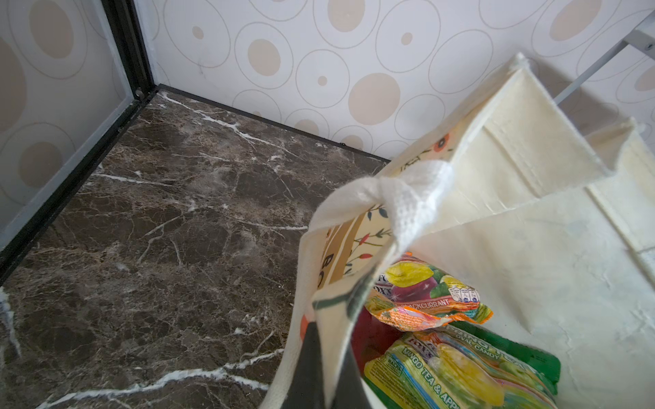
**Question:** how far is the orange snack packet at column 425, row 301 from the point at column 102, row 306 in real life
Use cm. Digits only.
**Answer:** 32.7

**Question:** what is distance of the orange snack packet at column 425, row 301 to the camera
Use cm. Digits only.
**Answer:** 21.0

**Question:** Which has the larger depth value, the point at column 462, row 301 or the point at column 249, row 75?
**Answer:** point at column 249, row 75

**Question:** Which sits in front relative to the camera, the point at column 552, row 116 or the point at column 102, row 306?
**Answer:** point at column 552, row 116

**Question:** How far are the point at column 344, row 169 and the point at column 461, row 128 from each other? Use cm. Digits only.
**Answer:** 37.6

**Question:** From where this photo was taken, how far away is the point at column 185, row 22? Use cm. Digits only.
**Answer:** 37.8

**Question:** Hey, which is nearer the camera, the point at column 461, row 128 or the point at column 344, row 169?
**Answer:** point at column 461, row 128

